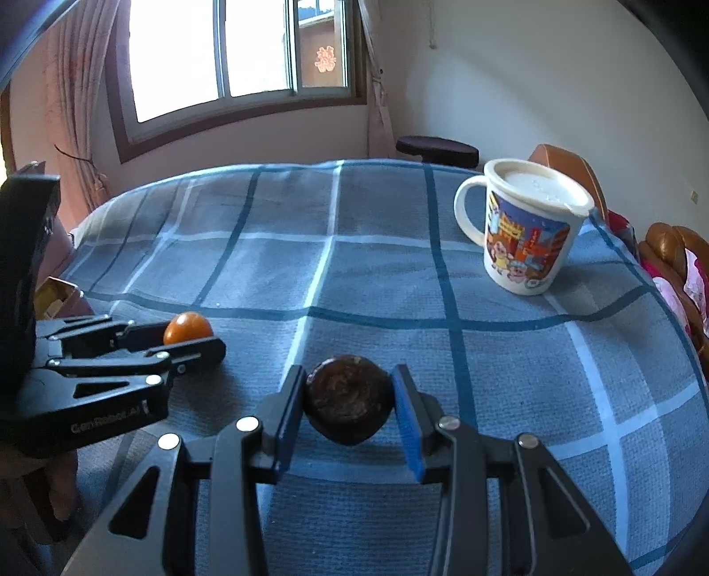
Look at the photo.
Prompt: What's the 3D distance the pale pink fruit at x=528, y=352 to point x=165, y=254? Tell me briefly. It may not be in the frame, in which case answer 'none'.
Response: none

Prompt: Tell me the distance from the camera to point x=185, y=256. Tell me briefly.
Response: The depth of point x=185, y=256 is 254 mm.

Prompt: The dark brown wrinkled round fruit and point x=365, y=148: which of them is farther from the lens? Answer in a sentence. It may not be in the frame, in which case answer 'none'.
Response: Between the dark brown wrinkled round fruit and point x=365, y=148, the one lying at greater depth is point x=365, y=148.

